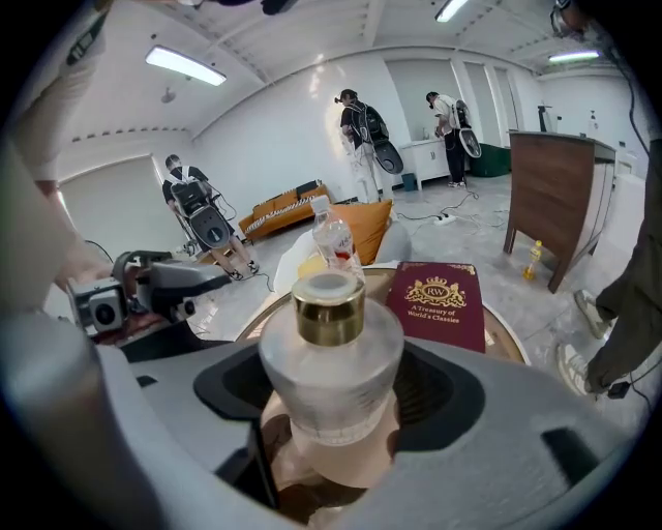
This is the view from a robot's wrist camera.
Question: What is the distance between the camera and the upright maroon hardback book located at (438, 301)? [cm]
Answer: 22.2 cm

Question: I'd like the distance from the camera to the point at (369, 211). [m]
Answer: 0.866 m

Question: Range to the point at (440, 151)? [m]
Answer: 2.003 m

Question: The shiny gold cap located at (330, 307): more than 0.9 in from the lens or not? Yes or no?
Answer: yes

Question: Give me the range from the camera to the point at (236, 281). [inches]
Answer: 74.6 in

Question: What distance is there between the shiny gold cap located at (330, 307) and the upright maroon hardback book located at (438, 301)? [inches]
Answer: 9.5 in

